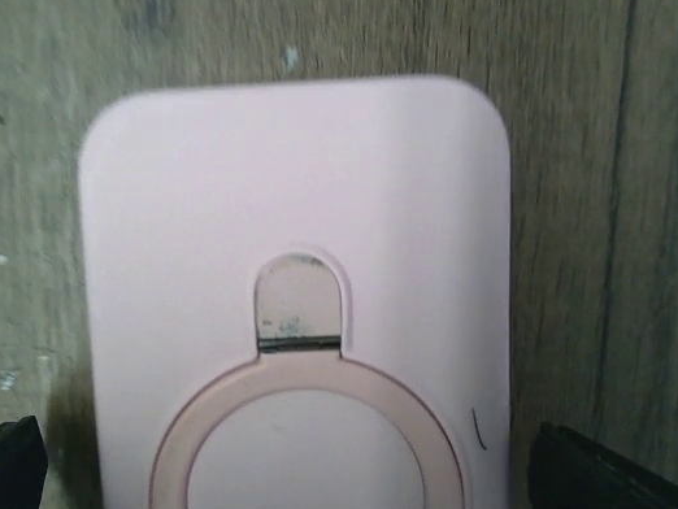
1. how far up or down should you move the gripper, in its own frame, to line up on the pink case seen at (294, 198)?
Up 1.8in
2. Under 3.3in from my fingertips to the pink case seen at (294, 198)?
Yes
